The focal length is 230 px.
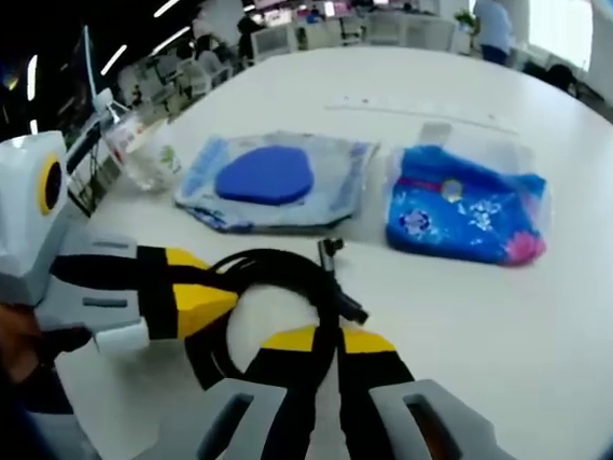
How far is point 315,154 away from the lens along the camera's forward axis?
21.3cm

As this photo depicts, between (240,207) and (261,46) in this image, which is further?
(261,46)

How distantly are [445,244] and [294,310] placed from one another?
0.110 m

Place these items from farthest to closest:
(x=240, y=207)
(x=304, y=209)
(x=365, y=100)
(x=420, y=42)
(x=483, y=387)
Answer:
(x=420, y=42) → (x=365, y=100) → (x=240, y=207) → (x=304, y=209) → (x=483, y=387)

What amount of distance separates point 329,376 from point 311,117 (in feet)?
0.985

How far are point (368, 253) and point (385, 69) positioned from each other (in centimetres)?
46.2

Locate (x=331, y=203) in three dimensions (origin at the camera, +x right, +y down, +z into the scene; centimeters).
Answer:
(1.9, -2.0, 17.0)

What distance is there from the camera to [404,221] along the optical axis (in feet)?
0.472

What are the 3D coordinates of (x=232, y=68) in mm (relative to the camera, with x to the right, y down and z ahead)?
(-912, -1866, 2066)

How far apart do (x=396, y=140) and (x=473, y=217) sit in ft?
0.424

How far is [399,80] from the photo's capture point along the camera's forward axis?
1.113 feet

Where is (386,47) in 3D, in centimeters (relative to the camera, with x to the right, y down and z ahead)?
(26.2, -63.6, 56.8)

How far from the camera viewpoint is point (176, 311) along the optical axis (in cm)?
9.9

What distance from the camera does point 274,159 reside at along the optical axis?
22.1 centimetres

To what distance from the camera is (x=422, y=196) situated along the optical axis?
14.9cm

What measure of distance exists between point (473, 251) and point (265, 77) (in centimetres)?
63.6

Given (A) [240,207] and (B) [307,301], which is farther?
(A) [240,207]

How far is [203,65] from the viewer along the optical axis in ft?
6.127

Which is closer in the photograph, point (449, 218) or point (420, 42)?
point (449, 218)

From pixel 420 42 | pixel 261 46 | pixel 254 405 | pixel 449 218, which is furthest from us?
pixel 261 46

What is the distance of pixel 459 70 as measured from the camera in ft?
1.194

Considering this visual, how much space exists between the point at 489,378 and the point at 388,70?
0.541 metres

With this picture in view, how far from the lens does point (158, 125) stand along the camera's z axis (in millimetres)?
243
